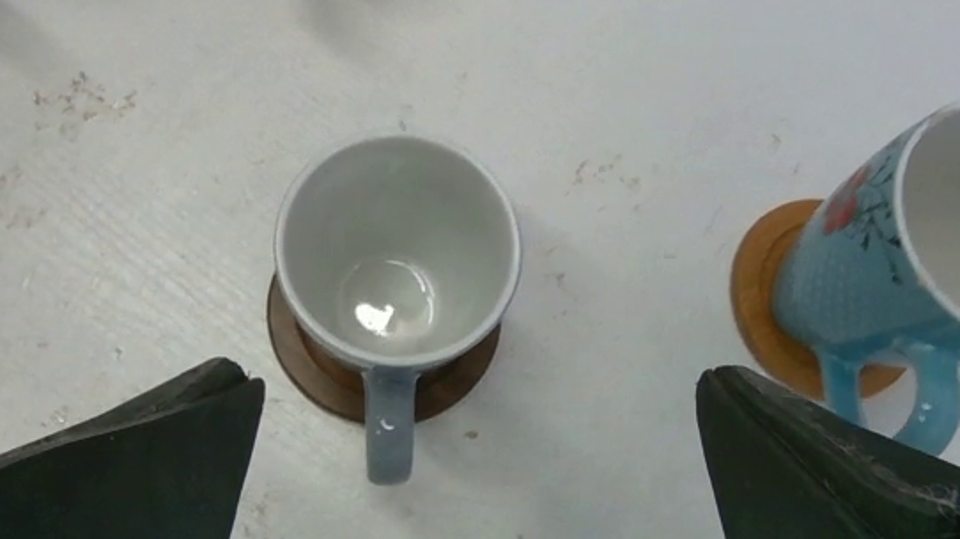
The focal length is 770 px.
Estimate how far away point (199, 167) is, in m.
0.306
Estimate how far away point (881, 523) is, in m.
0.083
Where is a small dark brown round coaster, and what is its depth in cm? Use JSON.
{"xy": [326, 380], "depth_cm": 28.7}
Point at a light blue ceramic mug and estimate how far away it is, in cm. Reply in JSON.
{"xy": [957, 259], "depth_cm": 28.9}
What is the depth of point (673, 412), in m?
0.314
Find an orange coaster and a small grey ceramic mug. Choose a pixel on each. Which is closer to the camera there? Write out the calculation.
Orange coaster: at (785, 357), depth ≈ 32.3 cm
Small grey ceramic mug: at (399, 238), depth ≈ 28.3 cm
Compare the depths: 28.3 < 32.3
Closer: small grey ceramic mug
